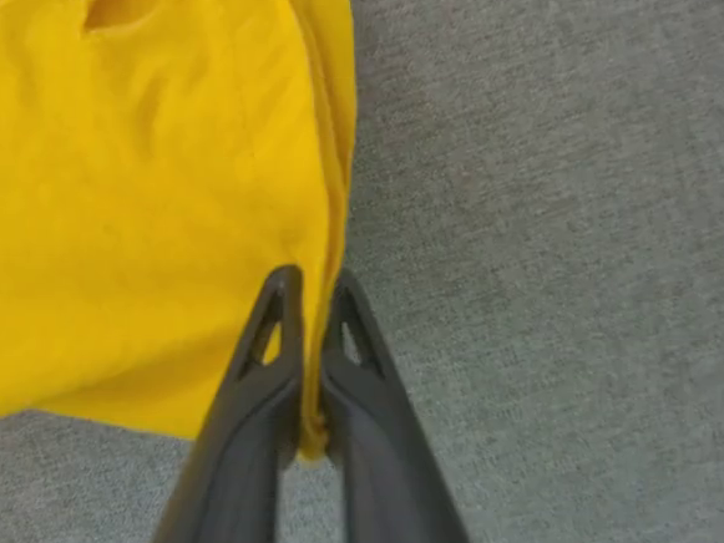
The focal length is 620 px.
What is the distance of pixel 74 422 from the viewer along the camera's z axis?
137 millimetres

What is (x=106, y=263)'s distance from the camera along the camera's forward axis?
12.8 centimetres

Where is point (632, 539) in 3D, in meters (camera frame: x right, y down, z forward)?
(0.059, 0.058, 0.145)

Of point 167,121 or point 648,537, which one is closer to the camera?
point 167,121

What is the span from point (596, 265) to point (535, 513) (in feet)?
0.181

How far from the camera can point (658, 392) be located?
0.138 meters

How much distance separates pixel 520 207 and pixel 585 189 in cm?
1.4

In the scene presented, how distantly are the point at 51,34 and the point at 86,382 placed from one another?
3.03 inches

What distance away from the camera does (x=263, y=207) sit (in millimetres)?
122

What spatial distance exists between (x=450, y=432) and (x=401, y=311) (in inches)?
1.09

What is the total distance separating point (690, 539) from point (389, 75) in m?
0.122

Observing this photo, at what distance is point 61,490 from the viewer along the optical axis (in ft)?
0.451

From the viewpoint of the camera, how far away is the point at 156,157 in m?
0.124

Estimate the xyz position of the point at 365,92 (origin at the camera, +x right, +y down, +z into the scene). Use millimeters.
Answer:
(1, -39, 132)

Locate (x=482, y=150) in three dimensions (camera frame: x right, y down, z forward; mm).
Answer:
(26, -26, 132)

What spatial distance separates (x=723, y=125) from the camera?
0.431ft

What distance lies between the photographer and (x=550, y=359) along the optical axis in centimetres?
13.7

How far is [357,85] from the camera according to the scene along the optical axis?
13.2 centimetres

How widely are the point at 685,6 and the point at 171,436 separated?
146mm
